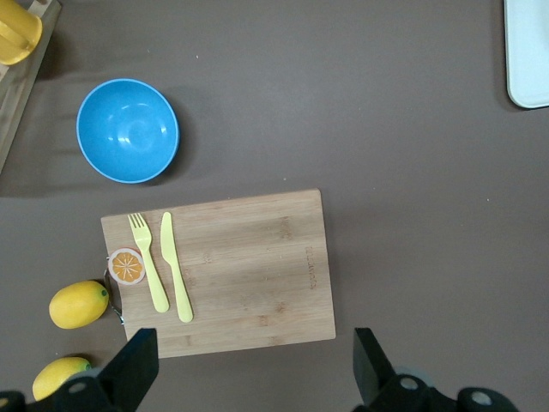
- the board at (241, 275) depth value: 50.8 centimetres
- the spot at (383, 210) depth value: 50.2 centimetres
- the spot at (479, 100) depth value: 47.6 centimetres
